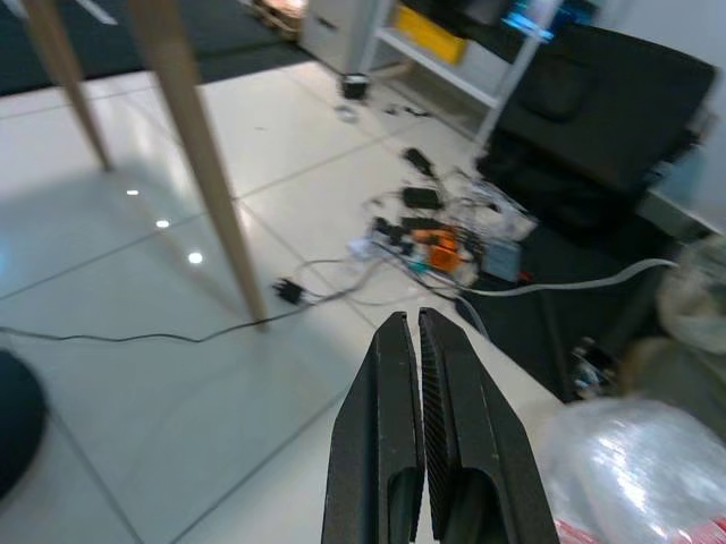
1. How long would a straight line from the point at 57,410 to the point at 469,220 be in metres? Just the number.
0.994
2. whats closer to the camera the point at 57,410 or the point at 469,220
point at 57,410
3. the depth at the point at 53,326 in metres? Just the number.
0.824
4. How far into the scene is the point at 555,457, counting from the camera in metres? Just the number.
0.771
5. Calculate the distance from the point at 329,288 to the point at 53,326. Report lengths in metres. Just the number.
0.519
